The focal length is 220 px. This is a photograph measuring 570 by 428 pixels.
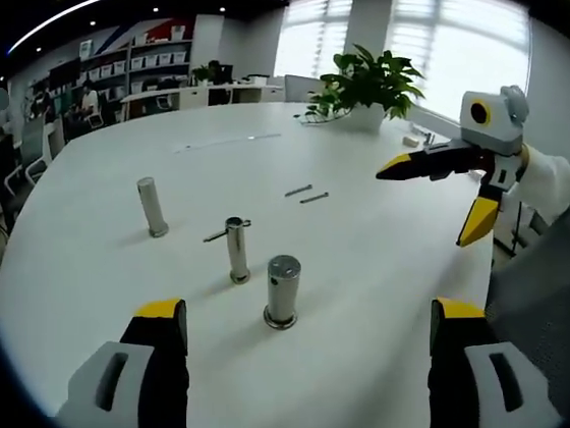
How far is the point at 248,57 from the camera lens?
4.001m

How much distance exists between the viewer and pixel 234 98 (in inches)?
136.05

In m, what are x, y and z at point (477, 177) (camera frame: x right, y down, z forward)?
(0.695, -0.130, 0.544)

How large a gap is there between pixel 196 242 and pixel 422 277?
25.3 cm

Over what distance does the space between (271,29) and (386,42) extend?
8.975 feet

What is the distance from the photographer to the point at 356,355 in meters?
0.134

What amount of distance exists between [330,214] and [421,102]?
7.834 feet

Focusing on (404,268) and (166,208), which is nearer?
(404,268)

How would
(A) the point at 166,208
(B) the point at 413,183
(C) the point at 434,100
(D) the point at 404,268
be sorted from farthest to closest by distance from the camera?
(C) the point at 434,100
(B) the point at 413,183
(A) the point at 166,208
(D) the point at 404,268

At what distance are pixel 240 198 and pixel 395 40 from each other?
108.97 inches

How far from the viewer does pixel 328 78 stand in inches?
28.48

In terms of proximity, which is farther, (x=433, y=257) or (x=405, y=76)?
(x=405, y=76)

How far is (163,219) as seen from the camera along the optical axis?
22.1 centimetres

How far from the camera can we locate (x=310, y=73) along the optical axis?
2910 millimetres

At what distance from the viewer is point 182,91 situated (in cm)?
217.7

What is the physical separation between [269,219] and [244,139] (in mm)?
326

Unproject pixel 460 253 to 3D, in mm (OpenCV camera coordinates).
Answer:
(252, 59, 233)

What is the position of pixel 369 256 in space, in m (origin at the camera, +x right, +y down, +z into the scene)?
(0.094, 0.048, 0.224)

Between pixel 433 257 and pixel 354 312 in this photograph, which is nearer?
pixel 354 312

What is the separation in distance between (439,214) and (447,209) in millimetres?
48

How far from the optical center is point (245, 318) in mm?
157

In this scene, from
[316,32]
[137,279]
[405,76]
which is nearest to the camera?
[137,279]

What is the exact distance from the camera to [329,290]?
18.5 cm
